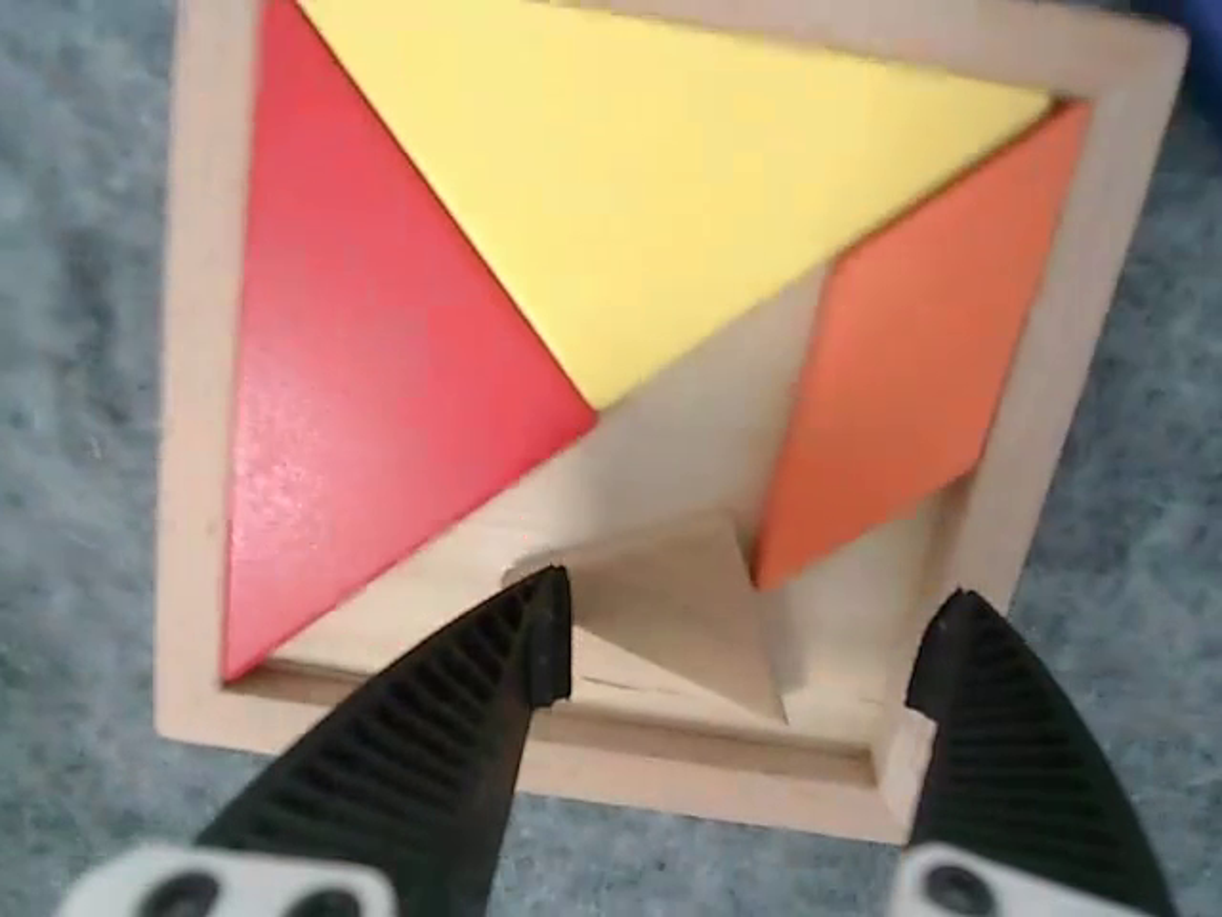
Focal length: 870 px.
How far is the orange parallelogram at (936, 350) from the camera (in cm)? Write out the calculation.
Real size ≈ 2.8 cm
Endpoints: (817, 311), (1007, 374)
Size in pixels = √((1007 − 817)² + (374 − 311)²) = 200 px
Distance from the camera = focal length × real size / size in pixels = 870 × 2.8 / 200 = 12.2 cm
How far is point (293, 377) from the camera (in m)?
0.12
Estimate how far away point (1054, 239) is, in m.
0.12
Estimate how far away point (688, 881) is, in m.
0.15
